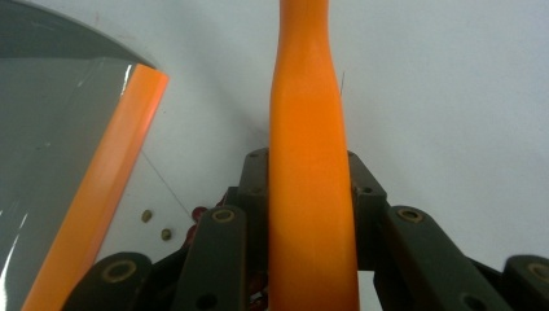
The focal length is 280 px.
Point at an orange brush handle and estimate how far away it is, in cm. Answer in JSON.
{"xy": [313, 284], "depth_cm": 6.8}
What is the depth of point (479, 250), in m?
0.14
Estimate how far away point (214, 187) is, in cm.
14.0
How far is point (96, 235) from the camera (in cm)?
12.5
